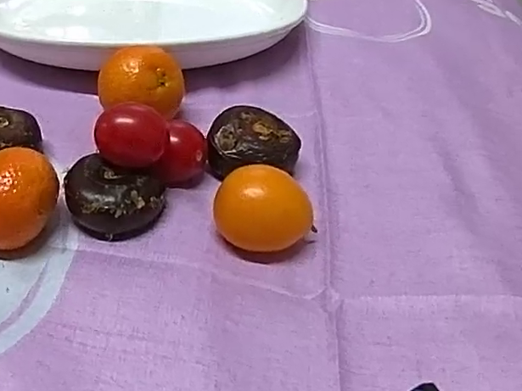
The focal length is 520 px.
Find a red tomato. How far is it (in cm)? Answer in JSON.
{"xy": [129, 131], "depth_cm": 20.6}
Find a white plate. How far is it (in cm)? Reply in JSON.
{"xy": [63, 12], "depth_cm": 38.4}
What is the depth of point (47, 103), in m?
0.291
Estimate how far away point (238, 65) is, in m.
0.332
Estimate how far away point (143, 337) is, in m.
0.179
